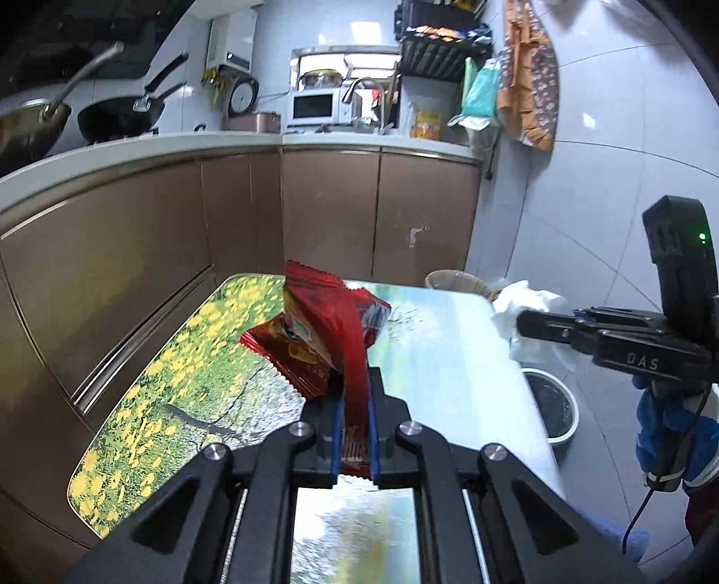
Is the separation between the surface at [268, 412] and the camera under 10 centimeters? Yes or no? no
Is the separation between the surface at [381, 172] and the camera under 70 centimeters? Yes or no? no
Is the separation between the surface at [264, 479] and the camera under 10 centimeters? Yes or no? yes
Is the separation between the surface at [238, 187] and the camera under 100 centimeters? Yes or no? yes
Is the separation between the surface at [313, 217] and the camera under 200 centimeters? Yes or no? yes
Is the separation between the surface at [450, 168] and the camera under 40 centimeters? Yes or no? no
